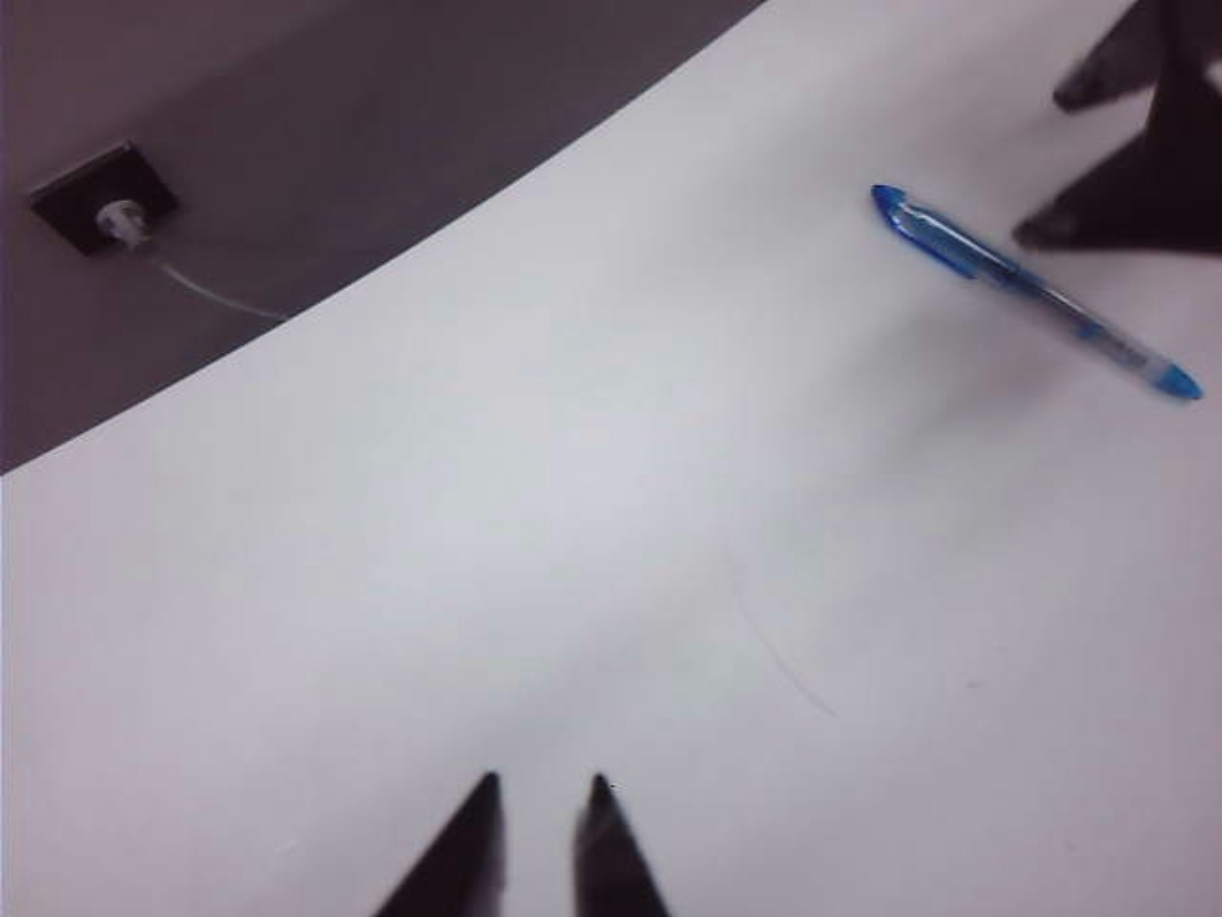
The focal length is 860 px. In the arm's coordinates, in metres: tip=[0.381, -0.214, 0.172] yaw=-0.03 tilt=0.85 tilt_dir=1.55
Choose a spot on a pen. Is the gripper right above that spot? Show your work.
Pen: pixel (948, 243)
Going straight down, the gripper lands at: (601, 782)
Gap right in the image ≈ 0.136 m
Gap up in the image ≈ 0.212 m
Image right, in the arm's axes = (cos(yaw), sin(yaw)) = (cos(-0.03), sin(-0.03)) = (1.000, -0.030)
Image up, in the arm's axes = (-sin(yaw), cos(yaw)) = (0.030, 1.000)
Move = gap right · image right + gap up · image up = 0.136 · (1.000, -0.030) + 0.212 · (0.030, 1.000) = (0.142, 0.208) m
New position = tip + move = (0.381, -0.214) + (0.142, 0.208) = (0.523, -0.006) m
Distance to move = √(0.142² + 0.208²) = 0.252 m
Lined up (within 0.02 m)? 0.252 ≥ 0.02, so no
